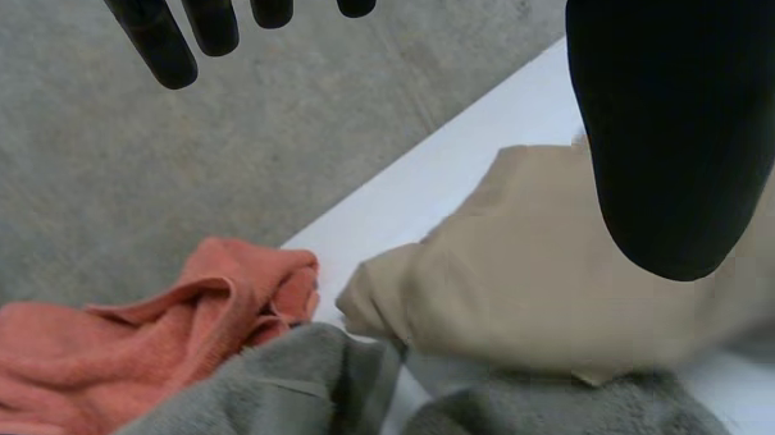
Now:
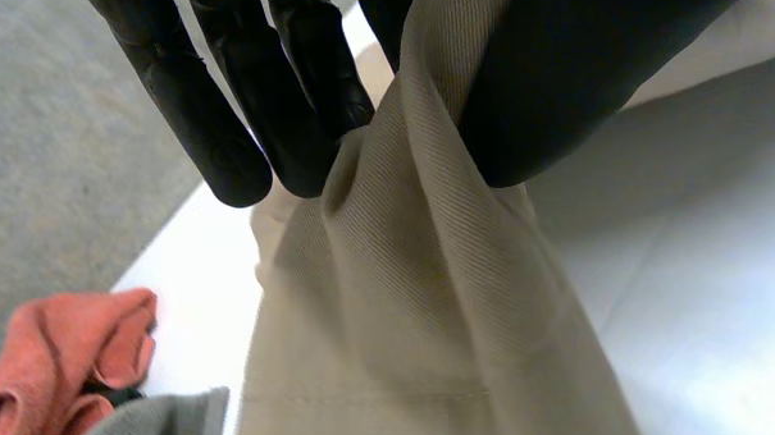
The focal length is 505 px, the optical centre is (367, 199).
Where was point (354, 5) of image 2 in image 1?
[544, 50]
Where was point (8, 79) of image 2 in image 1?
[247, 47]
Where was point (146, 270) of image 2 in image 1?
[308, 243]
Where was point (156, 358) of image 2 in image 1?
[320, 311]
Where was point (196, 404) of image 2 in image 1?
[369, 348]
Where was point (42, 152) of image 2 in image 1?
[252, 116]
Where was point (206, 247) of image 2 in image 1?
[376, 228]
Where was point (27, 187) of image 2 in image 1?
[232, 142]
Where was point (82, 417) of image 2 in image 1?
[263, 332]
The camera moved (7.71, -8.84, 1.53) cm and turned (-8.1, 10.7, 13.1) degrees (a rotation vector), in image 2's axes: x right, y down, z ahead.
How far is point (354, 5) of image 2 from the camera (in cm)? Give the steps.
Match in image 1: (544, 50)
Lens distortion: small
Corrected for the turn = (544, 50) rotated by (8.1, -10.7, -13.1) degrees = (405, -50)
Disparity in y = -50 - 5 = -55 px
Pixels from centre = -50 - 199 = -249 px
Depth = (focal length * move down - pixels from centre * move ahead) / disparity = (505 * (-8.84) - (-249) * 1.53) / (-55) = (-4464.2 - (-380.97)) / (-55) = -4083.23 / (-55) = 74.2 cm
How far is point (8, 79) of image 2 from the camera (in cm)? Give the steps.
Match in image 1: (247, 47)
Lens distortion: small
Corrected for the turn = (247, 47) rotated by (8.1, -10.7, -13.1) degrees = (87, -2)
Disparity in y = -2 - 79 = -81 px
Pixels from centre = -2 - 199 = -201 px
Depth = (focal length * move down - pixels from centre * move ahead) / disparity = (505 * (-8.84) - (-201) * 1.53) / (-81) = (-4464.2 - (-307.53)) / (-81) = -4156.67 / (-81) = 51.3 cm
